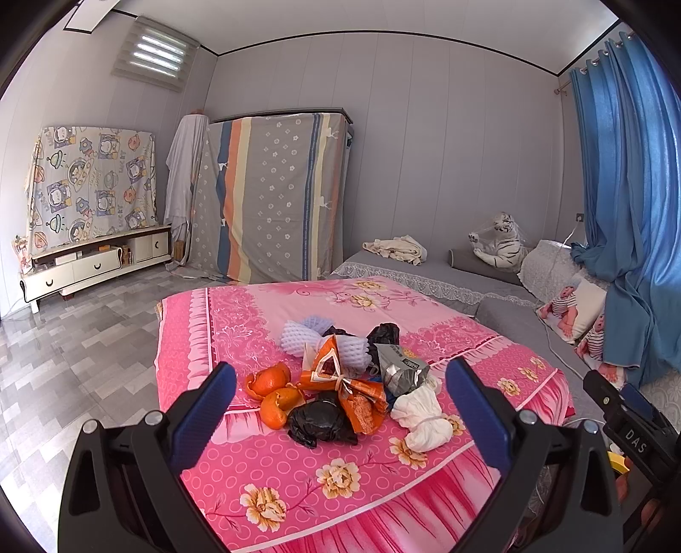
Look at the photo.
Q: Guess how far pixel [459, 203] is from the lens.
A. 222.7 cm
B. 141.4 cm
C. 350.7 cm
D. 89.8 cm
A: A.
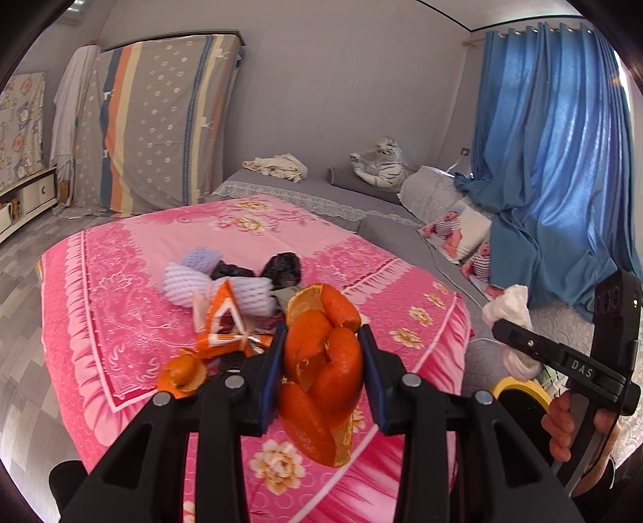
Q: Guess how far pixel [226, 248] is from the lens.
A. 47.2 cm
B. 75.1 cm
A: A.
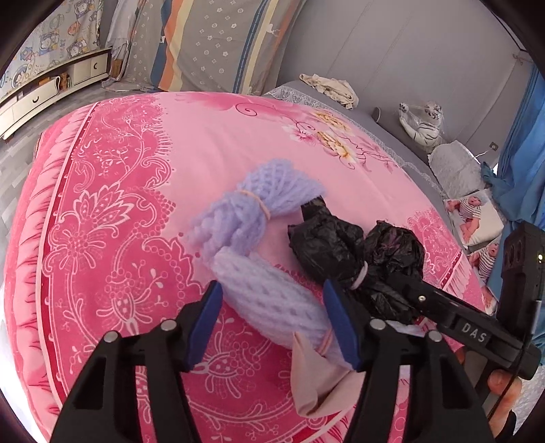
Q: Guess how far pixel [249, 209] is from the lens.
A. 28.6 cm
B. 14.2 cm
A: B.
